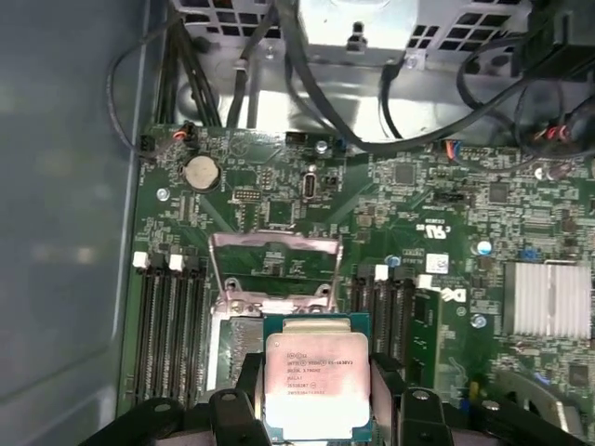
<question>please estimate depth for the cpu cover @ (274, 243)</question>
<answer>roughly 8.8 inches</answer>
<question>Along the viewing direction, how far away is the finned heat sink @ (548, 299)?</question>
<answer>roughly 8.3 inches</answer>
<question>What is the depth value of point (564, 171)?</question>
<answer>roughly 8.9 inches</answer>
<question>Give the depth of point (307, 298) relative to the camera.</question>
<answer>roughly 8.5 inches</answer>
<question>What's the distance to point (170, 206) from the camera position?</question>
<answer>roughly 8.9 inches</answer>
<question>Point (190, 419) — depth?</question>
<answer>roughly 4.2 inches</answer>
